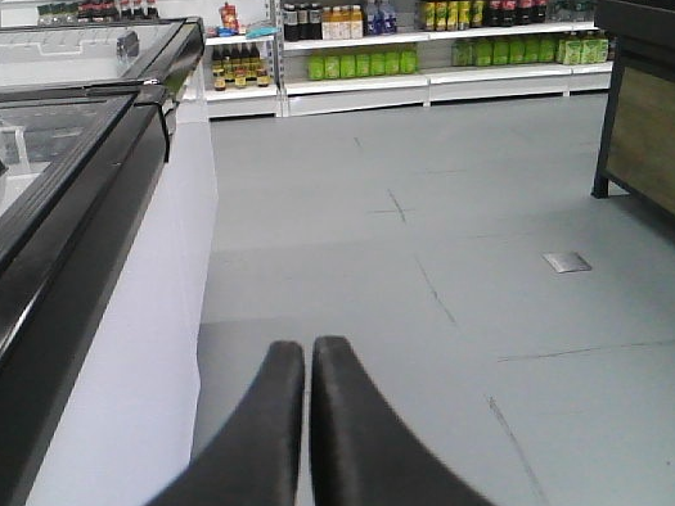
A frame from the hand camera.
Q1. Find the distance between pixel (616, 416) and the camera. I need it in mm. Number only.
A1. 1546

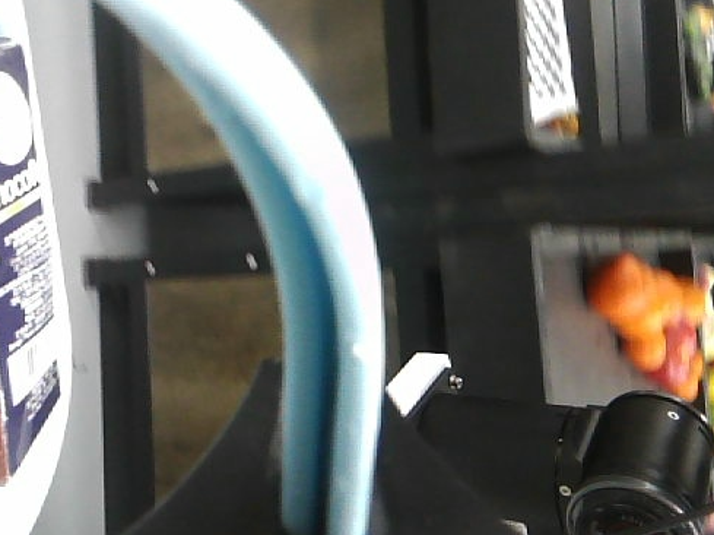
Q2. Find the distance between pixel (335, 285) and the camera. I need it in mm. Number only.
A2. 76

